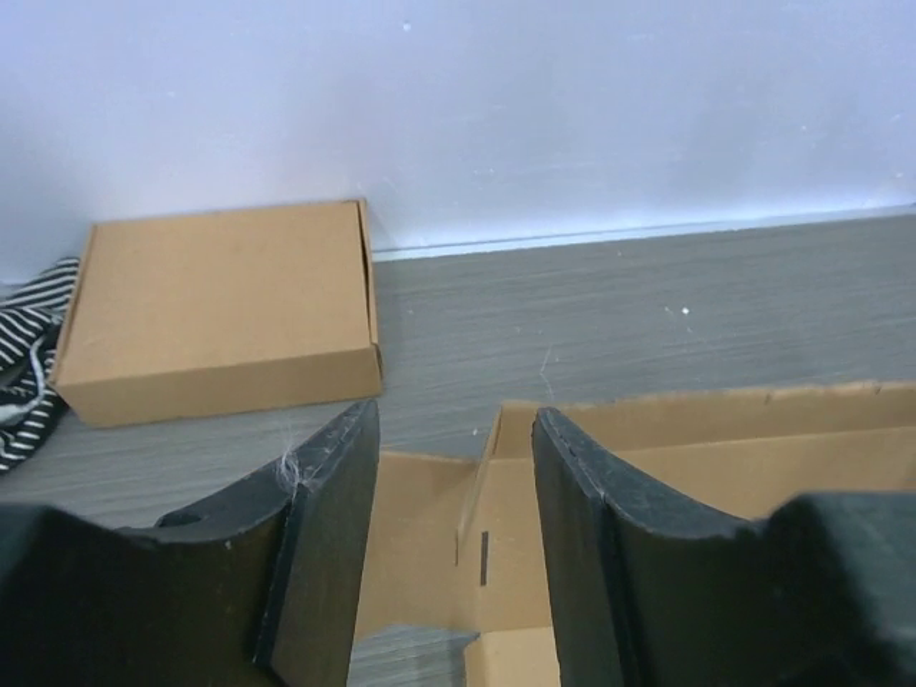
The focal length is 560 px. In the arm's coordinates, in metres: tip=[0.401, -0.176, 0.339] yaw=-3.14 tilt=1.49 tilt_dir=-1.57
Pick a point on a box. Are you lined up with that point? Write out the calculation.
Box: at (215, 314)
Going straight down, the gripper lands at: (432, 612)
Offset right in the image ≈ -0.197 m
Offset up in the image ≈ 0.226 m
Image right, in the arm's axes = (cos(yaw), sin(yaw)) = (cos(-3.14), sin(-3.14)) = (-1.000, -0.002)
Image up, in the arm's axes = (-sin(yaw), cos(yaw)) = (0.002, -1.000)
Move = offset right · image right + offset up · image up = -0.197 · (-1.000, -0.002) + 0.226 · (0.002, -1.000) = (0.197, -0.226) m
Goal = tip + move = (0.401, -0.176) + (0.197, -0.226) = (0.598, -0.402) m
Length of the move = √(0.197² + (-0.226)²) = 0.300 m
Lined up (within 0.02 m)? 0.300 ≥ 0.02, so no
